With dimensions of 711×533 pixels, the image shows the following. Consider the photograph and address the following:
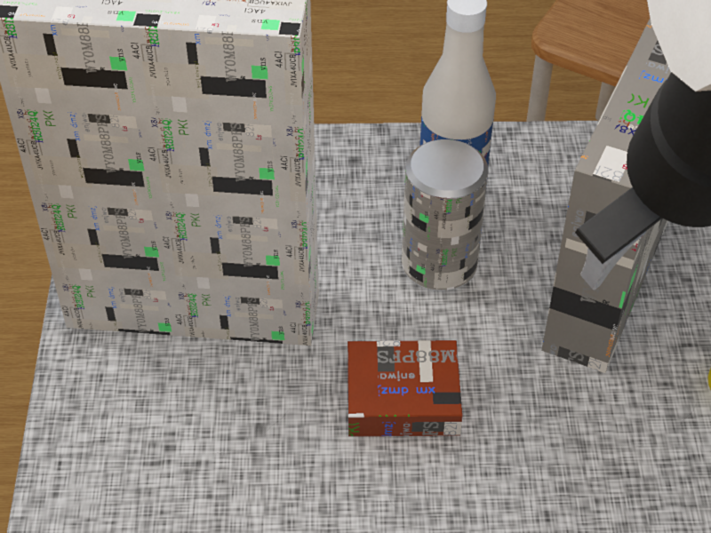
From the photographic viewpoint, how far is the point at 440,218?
1.034 metres

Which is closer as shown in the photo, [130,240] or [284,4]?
[284,4]

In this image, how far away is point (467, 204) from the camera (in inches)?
40.41

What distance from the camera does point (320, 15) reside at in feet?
8.870

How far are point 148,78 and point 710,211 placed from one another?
1.484 feet

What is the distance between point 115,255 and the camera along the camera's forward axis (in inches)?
39.46

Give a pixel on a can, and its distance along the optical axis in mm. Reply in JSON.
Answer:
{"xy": [443, 213], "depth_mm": 1029}

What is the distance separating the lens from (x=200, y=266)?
3.292 ft

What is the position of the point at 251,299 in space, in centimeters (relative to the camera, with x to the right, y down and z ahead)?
(-8.2, 2.6, 102.8)

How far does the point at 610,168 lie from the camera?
35.70 inches

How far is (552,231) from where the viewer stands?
1.152 metres

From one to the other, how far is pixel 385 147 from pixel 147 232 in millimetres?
317

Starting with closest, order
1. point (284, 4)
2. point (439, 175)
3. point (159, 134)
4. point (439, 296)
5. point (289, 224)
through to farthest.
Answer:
point (284, 4), point (159, 134), point (289, 224), point (439, 175), point (439, 296)

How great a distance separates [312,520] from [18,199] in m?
1.541

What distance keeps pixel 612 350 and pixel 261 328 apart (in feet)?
0.932

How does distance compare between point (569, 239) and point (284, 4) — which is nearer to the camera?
point (284, 4)

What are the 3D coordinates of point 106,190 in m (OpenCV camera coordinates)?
(-0.182, -0.056, 0.947)

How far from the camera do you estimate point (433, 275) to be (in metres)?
1.088
